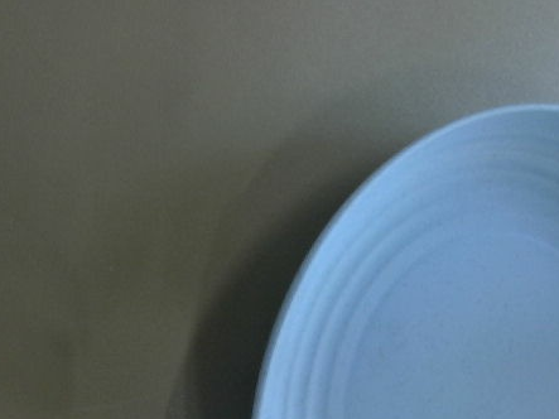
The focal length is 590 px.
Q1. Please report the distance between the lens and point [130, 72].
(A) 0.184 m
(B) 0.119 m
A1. (A) 0.184 m

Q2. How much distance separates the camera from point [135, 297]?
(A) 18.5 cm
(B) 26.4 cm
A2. (A) 18.5 cm

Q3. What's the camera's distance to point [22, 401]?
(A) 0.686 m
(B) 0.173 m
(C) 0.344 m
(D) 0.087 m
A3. (B) 0.173 m

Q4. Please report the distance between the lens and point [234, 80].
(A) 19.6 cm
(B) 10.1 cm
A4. (A) 19.6 cm

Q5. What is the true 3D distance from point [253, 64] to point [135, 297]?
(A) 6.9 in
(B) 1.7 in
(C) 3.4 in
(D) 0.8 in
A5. (C) 3.4 in

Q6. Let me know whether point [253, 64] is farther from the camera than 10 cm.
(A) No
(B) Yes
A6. (B) Yes

